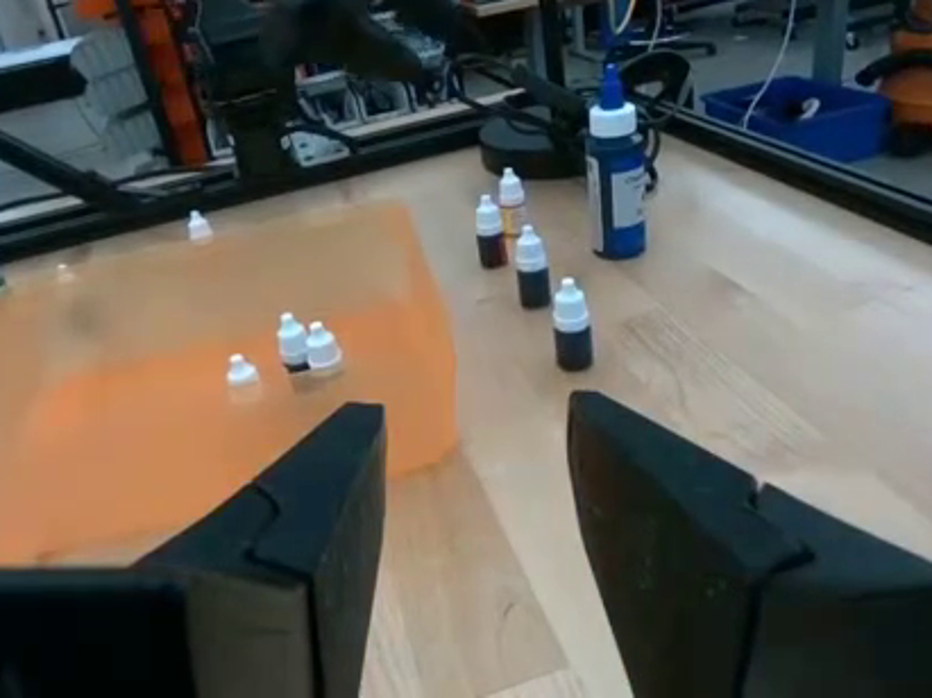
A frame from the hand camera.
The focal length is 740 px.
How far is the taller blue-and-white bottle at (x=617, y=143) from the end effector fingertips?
That's about 0.360m.
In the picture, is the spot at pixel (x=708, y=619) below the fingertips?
Yes.
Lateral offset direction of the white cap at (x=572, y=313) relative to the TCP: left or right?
Right, that's it.
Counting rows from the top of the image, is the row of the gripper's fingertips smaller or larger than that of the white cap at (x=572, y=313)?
The row number is larger for the gripper's fingertips.
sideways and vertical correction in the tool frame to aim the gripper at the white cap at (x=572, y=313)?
Move the gripper 0.070m right and 0.079m down.
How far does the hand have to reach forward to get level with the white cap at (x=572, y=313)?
Approximately 0.238m.
